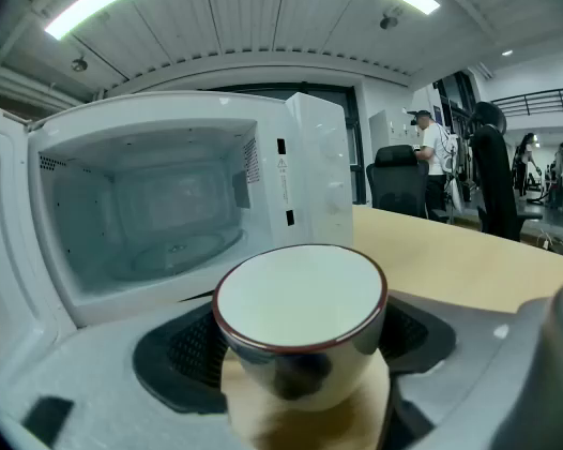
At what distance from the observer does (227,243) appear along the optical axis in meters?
0.262

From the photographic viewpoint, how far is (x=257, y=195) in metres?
0.243

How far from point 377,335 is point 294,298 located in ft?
0.197

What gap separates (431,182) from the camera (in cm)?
134.4

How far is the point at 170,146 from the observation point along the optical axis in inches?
10.80

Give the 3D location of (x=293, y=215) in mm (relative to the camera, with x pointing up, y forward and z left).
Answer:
(13, 236, -18)

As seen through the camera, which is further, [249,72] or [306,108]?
[249,72]

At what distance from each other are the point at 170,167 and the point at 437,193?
7.440 ft

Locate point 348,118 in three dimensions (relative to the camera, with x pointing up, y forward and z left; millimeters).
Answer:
(1862, 2347, -1144)

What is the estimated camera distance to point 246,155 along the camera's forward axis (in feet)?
0.824

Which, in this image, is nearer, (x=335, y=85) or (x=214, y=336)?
(x=214, y=336)

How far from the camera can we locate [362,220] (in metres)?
0.450

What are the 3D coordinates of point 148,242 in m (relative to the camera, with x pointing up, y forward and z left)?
(-0.043, 0.321, 0.309)

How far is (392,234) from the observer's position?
31.3 cm

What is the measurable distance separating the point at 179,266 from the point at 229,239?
0.100 metres

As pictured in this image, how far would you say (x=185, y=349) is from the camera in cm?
8.0

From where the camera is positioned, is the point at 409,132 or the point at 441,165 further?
the point at 409,132

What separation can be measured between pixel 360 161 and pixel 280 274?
9.812 feet

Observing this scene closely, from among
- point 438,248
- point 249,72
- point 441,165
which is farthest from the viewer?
point 249,72

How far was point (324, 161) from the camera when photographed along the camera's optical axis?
211 mm

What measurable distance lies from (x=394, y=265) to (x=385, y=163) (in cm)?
130.6

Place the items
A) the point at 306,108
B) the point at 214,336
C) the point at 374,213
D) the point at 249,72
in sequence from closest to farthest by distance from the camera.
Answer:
1. the point at 214,336
2. the point at 306,108
3. the point at 374,213
4. the point at 249,72

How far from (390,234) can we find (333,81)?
3.102 meters
